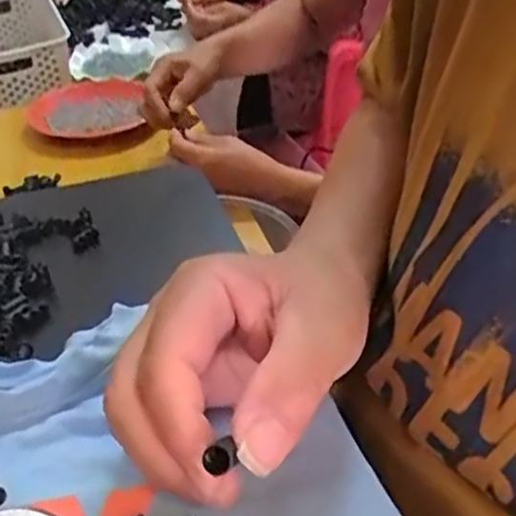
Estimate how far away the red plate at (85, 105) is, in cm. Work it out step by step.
Opposite edges: (25, 113), (140, 106)
Physical size: about 17.8 cm
Size in the image = sqrt((140 - 25)^2 + (113 - 106)^2) = 115 px
Focal length: about 690 px
Depth = focal length * physical size / size in the image = 690 * 17.8 / 115 = 106.8 cm
